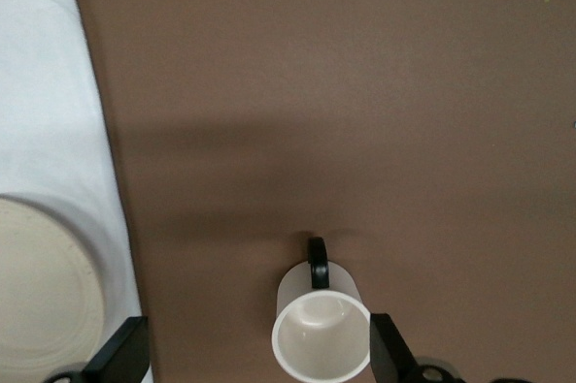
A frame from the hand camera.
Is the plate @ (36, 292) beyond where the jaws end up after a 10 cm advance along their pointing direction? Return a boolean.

True

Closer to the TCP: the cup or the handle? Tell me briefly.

closer: the handle

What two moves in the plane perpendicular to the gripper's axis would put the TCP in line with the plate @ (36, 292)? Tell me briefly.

Go 25.8 cm left and 8.6 cm down.

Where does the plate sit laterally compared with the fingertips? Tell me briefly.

25.8 cm left or so.

